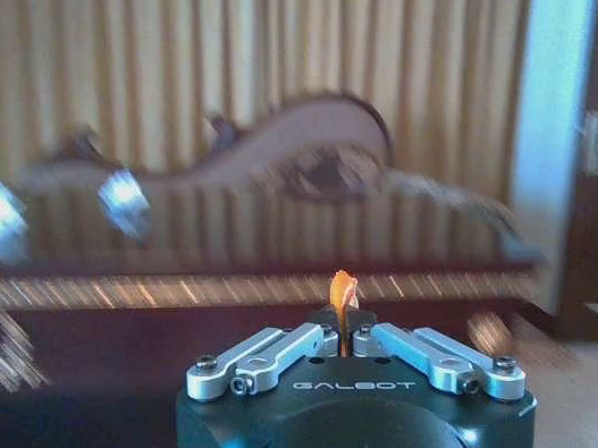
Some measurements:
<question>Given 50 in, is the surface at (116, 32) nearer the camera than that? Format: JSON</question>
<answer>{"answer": false}</answer>
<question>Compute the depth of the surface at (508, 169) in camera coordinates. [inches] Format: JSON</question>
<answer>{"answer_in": 104.9}</answer>
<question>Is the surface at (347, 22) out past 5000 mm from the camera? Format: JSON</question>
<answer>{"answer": false}</answer>
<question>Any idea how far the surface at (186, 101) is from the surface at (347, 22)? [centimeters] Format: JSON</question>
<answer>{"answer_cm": 99.8}</answer>
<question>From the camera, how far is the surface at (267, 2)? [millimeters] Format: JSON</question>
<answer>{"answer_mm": 2364}</answer>
